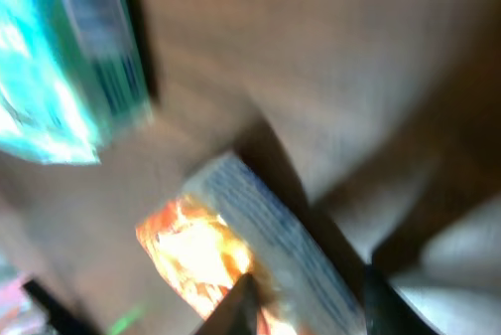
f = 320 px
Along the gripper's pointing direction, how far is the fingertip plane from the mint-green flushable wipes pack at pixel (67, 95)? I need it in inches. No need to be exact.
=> About 1 in along the axis.
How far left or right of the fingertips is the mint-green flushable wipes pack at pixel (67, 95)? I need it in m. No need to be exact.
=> 0.07 m left, more or less.
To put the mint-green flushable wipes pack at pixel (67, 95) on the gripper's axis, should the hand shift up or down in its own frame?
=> You'd move up.
